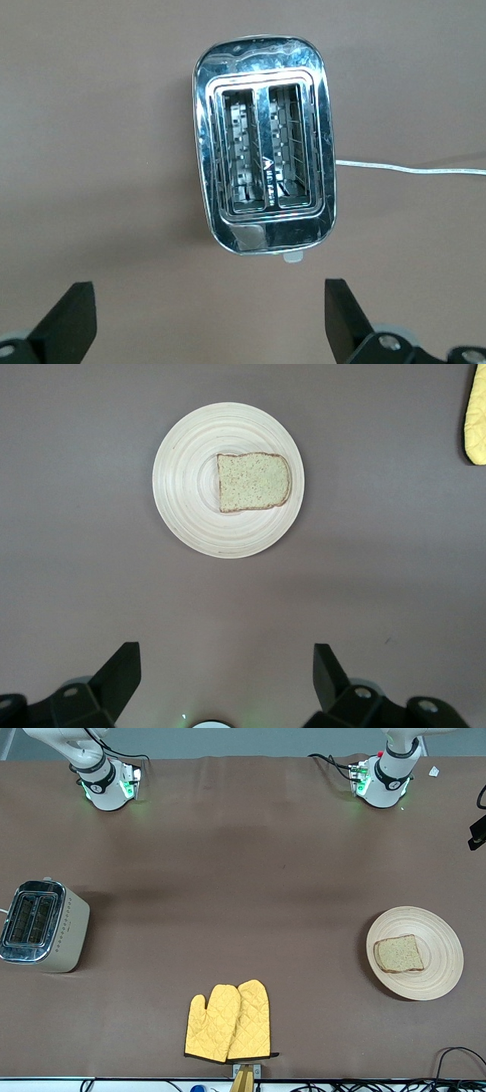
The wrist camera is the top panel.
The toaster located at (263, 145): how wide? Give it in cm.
15.4
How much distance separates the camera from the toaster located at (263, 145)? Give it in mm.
442
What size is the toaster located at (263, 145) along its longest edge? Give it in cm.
24.5
